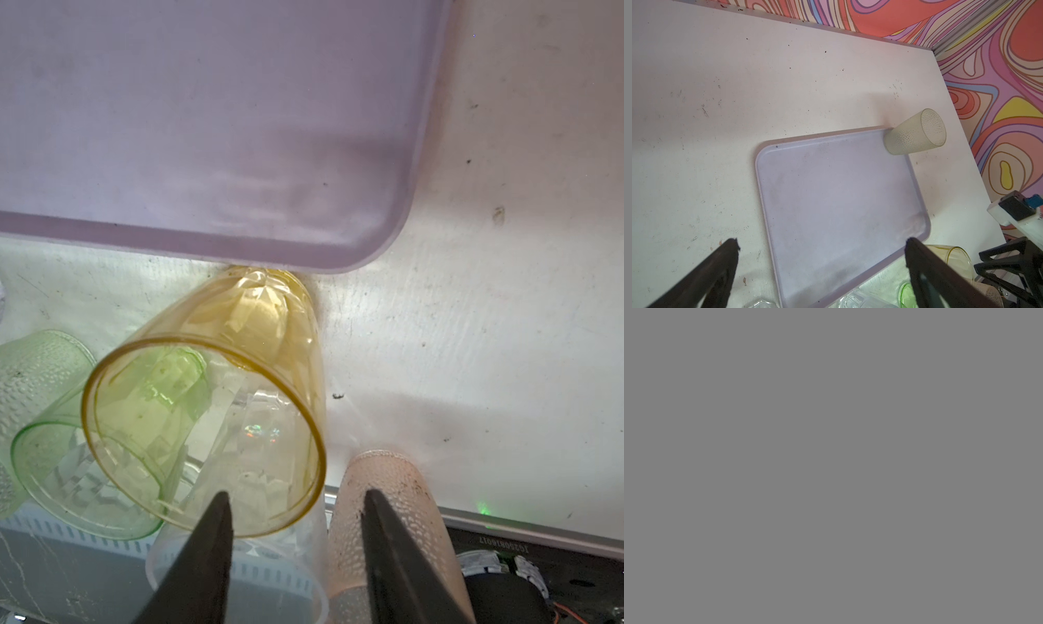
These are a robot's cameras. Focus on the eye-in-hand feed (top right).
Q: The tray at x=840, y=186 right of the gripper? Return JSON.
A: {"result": true}
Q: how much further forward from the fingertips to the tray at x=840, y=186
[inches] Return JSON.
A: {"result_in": 8.9}
